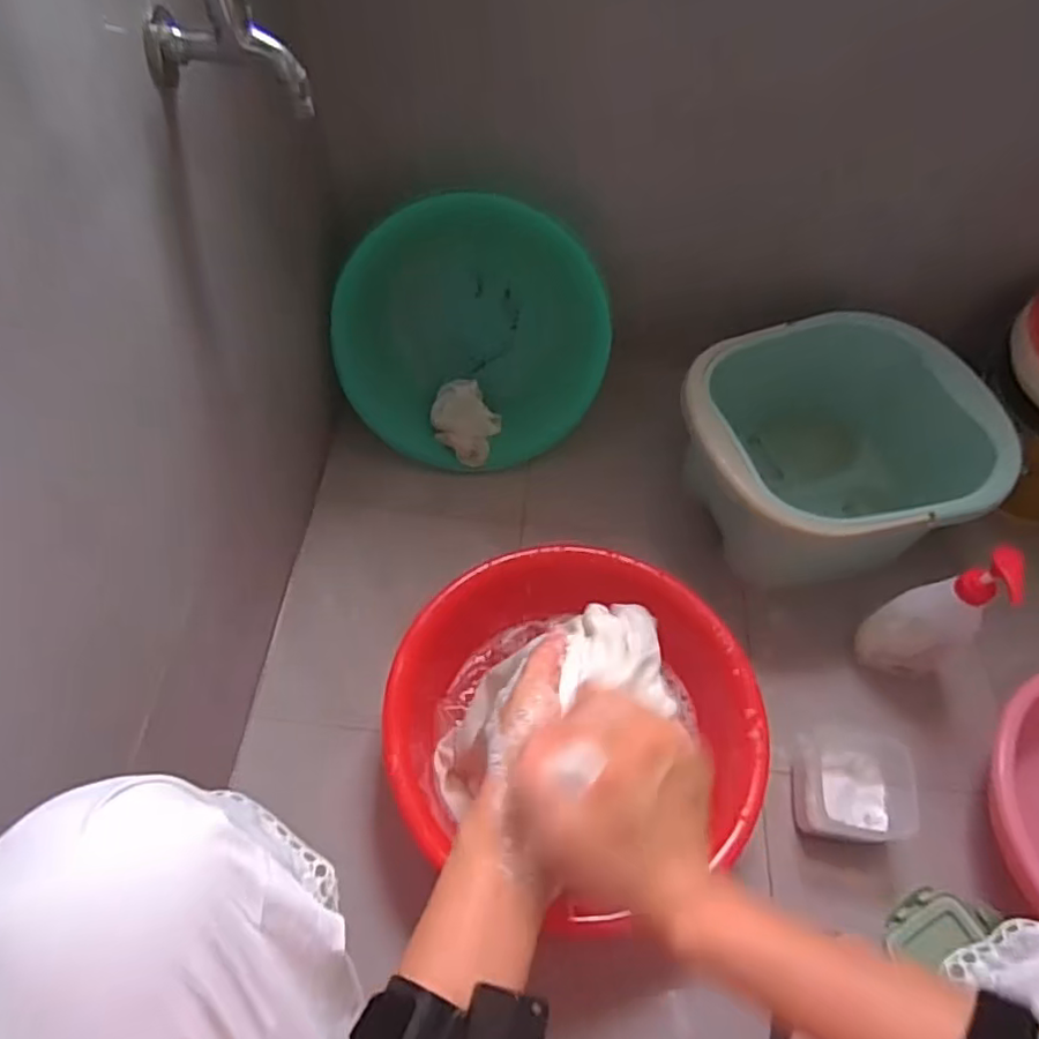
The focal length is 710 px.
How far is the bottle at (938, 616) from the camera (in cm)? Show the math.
Opposite edges: (856, 658), (1025, 574)
Physical size ≈ 21.4 cm
Apparent size = sqrt((1025 - 856)^2 + (658 - 574)^2) = 189 px
Depth = focal length * physical size / apparent size = 710 * 21.4 / 189 = 80.4 cm
